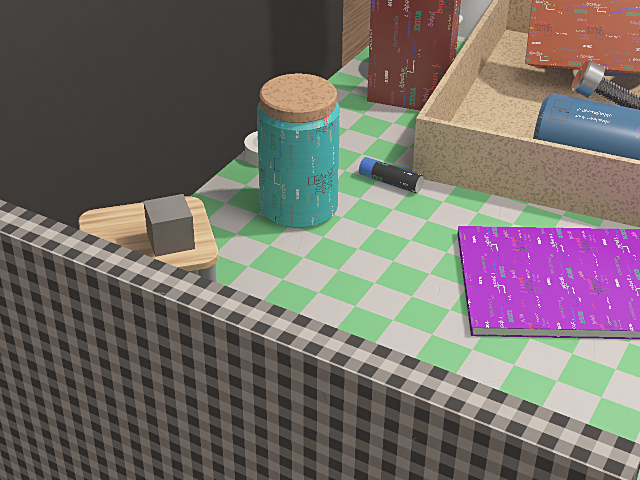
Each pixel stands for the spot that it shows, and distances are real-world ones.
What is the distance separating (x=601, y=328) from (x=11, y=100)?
748 mm

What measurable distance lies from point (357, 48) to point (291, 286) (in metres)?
2.309

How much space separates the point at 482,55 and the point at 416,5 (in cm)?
17.3

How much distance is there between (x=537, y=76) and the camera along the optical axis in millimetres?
1388

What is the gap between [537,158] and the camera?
1133 millimetres

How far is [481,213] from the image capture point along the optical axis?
1151 millimetres

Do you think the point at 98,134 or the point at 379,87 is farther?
the point at 98,134

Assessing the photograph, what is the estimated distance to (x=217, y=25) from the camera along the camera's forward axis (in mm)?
1662

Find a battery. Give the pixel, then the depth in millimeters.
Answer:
[391, 175], 1178 millimeters

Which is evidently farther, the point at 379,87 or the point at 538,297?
the point at 379,87

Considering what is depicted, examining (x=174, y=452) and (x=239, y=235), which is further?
(x=239, y=235)

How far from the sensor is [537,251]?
3.545 ft

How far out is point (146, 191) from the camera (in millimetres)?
1630

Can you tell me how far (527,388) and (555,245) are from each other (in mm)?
200

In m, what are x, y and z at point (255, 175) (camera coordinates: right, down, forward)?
(-0.072, -0.072, 1.206)

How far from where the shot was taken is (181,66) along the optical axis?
1.610 m

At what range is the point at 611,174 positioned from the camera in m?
1.110

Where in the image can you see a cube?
[169,225]

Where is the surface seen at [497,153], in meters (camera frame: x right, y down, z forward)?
(0.187, -0.091, 1.148)
